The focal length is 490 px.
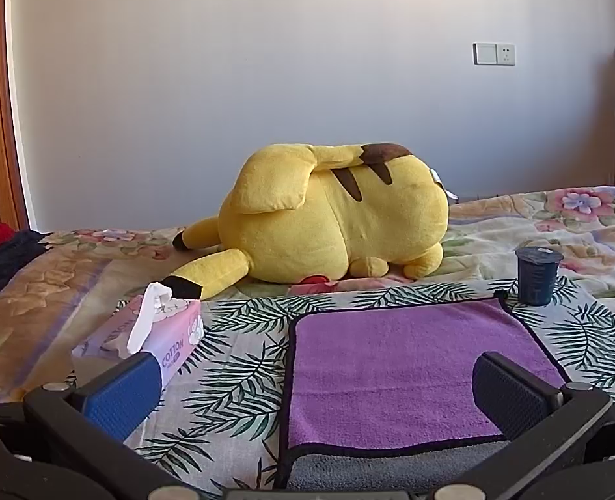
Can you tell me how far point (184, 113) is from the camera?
172.2 cm

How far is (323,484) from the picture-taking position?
32.2cm

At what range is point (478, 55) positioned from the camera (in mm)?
1655

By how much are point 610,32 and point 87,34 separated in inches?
83.74

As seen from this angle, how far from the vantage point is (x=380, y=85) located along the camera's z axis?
169.6 centimetres

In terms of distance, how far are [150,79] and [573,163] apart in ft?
5.650

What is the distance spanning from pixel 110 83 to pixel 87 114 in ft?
0.501

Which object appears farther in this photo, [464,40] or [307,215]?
[464,40]

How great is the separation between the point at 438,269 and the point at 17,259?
778mm

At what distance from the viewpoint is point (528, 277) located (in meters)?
0.596

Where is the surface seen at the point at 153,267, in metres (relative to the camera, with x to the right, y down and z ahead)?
(-0.287, 0.033, 0.874)

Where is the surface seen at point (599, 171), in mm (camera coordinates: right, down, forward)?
(1244, -333, 1781)

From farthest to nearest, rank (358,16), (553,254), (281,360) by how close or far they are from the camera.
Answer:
(358,16) > (553,254) > (281,360)

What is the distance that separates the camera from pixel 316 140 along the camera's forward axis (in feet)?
5.776

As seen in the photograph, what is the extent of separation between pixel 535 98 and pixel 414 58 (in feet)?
1.701

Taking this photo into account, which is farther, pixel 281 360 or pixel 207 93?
pixel 207 93

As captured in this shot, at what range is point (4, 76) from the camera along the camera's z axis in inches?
61.98

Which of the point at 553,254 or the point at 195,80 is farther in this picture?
the point at 195,80

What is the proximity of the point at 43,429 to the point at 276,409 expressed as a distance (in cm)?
37.5

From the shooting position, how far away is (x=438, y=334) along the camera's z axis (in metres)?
0.545

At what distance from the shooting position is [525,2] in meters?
1.580

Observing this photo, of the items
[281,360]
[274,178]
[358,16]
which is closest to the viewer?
[281,360]

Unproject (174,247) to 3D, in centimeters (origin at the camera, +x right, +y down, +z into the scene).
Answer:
(-27.4, -0.6, 97.3)
